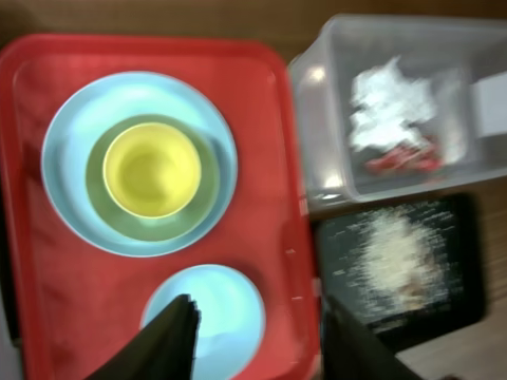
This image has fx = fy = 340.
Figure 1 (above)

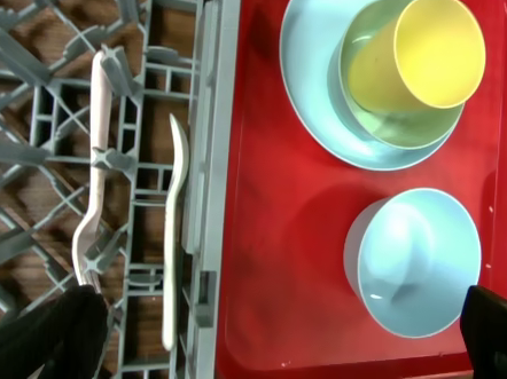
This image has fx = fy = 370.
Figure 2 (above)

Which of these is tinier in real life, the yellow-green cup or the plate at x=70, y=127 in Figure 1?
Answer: yellow-green cup
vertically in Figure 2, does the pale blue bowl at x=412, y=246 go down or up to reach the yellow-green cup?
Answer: up
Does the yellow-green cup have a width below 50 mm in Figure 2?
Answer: No.
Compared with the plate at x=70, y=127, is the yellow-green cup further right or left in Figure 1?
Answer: right
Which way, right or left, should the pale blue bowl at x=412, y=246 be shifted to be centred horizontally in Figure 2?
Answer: left
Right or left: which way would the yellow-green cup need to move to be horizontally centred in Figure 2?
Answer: left
